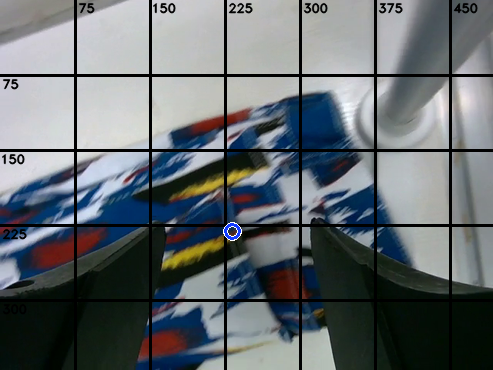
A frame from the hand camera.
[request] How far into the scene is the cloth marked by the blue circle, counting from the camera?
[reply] about 25.8cm
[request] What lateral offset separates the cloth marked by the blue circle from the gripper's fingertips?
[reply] left by 0.8cm
